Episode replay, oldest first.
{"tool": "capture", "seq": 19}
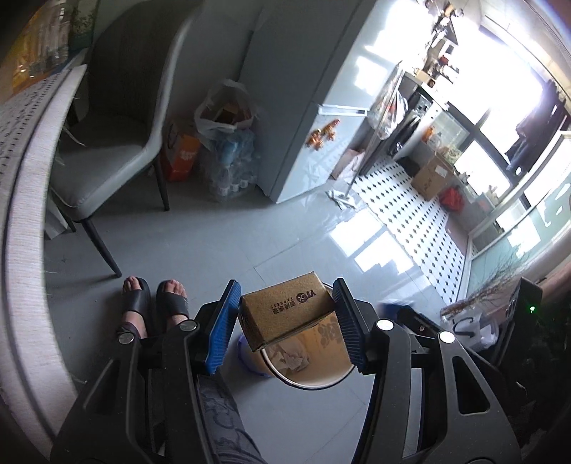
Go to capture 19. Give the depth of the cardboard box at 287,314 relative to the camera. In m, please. 0.097 m
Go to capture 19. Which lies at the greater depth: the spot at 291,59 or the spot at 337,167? the spot at 337,167
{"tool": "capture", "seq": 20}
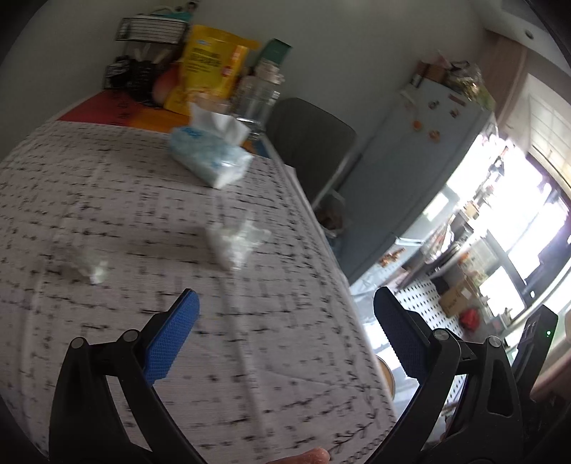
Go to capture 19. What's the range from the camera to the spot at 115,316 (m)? 0.571 m
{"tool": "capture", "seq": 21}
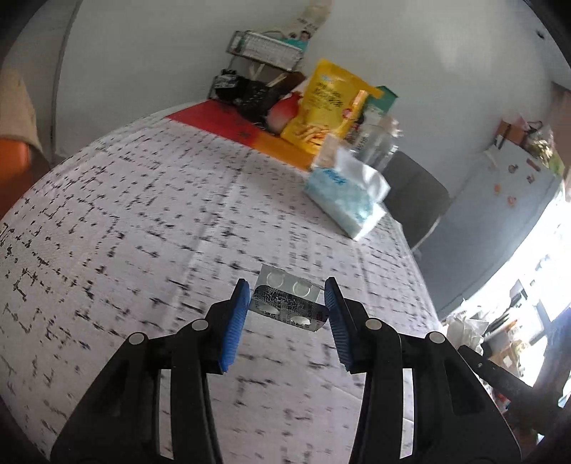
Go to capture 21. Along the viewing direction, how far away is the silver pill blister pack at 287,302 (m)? 0.124 m
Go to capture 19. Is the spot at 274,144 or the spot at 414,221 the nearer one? the spot at 274,144
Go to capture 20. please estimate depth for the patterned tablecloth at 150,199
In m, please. 0.266 m
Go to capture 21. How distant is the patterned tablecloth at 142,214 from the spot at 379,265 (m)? 0.356 m
